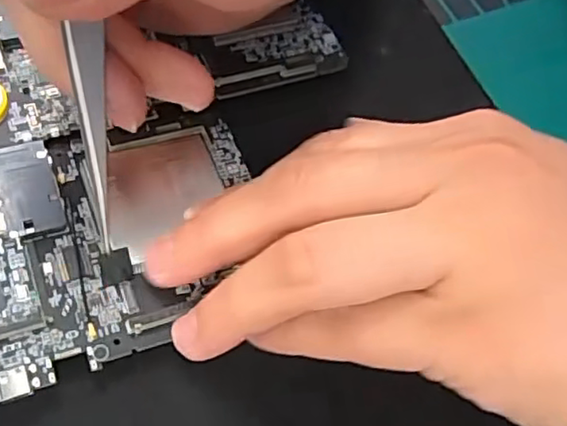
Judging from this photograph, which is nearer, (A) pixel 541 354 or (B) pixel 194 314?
(A) pixel 541 354

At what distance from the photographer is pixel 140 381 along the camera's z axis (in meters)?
0.17

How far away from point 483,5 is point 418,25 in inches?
1.64

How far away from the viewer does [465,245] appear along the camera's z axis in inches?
5.51

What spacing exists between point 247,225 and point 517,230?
2.38 inches

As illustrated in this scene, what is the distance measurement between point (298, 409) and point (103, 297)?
63mm

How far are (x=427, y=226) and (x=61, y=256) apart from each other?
102 millimetres

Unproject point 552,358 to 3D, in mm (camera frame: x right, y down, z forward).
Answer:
(52, 28, 136)

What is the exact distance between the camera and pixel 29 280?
0.565 feet

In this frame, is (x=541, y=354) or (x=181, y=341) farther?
(x=181, y=341)

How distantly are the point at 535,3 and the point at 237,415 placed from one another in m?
0.21

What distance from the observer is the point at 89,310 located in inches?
6.81

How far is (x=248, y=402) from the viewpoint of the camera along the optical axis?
17.8 cm

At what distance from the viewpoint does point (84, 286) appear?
17.6 centimetres

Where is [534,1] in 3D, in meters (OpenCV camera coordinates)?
(0.101, -0.088, 0.276)

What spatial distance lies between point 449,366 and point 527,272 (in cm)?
2.6

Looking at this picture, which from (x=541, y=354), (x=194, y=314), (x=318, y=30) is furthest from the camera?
(x=318, y=30)

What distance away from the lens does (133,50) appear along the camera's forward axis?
170mm

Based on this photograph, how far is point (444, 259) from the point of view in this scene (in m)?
0.14

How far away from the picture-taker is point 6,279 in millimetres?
171

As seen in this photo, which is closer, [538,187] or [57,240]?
[538,187]

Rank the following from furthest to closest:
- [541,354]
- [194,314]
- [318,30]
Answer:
[318,30]
[194,314]
[541,354]

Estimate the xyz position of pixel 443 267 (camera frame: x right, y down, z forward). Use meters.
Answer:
(0.033, 0.011, 0.140)
